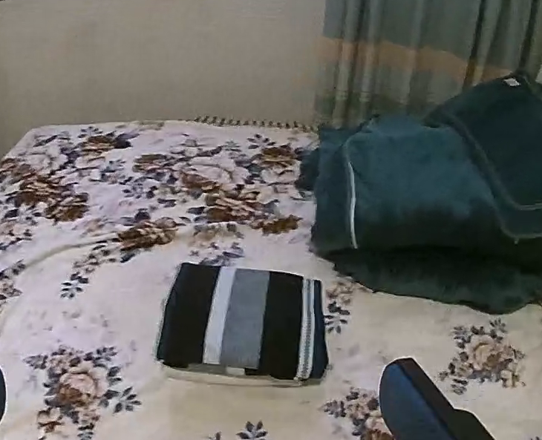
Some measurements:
So how far away from us is the point at [69, 135] in this picture? I need it in inches.
54.6
Which one is closer up, the point at [340, 50] or the point at [352, 386]?
point at [352, 386]
Along the viewing direction, how far away is the point at [356, 266]? I need it in inches.
39.2
I need to know which of the point at [53, 361] and the point at [307, 5] is farther from the camera.
point at [307, 5]
Could you estimate how far the point at [410, 239] is from the camera? I need it in inches.
36.9
